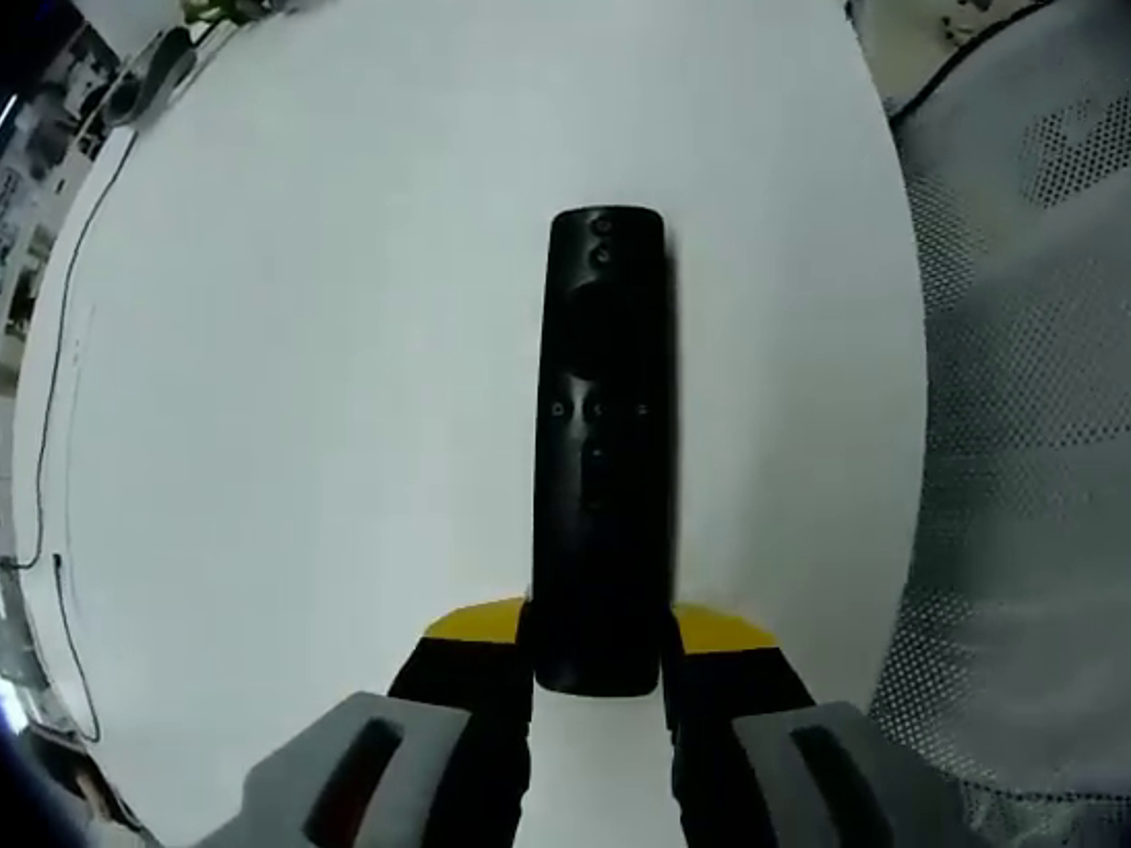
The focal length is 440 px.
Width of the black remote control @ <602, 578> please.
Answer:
3.4 cm
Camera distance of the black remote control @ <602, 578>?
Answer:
10.0 cm
